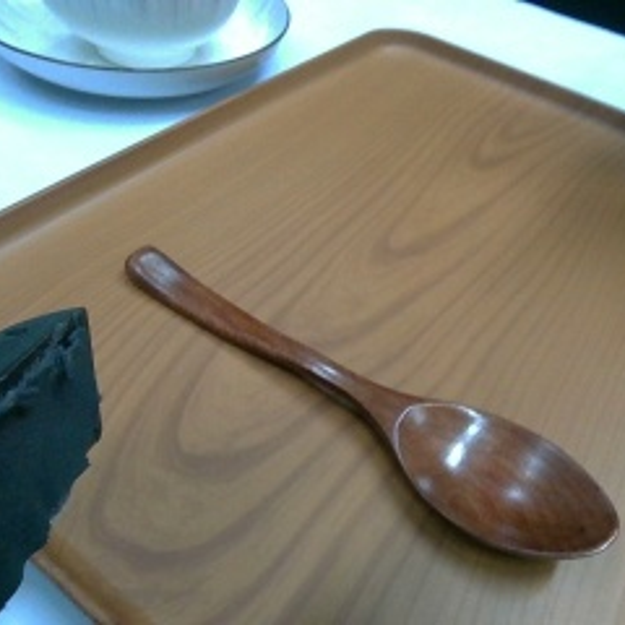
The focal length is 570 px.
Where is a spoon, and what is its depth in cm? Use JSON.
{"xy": [493, 475], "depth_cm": 16.6}
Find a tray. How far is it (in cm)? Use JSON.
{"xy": [475, 230], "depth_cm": 26.3}
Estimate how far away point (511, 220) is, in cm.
27.2
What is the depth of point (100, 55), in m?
0.319
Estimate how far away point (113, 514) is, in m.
0.153
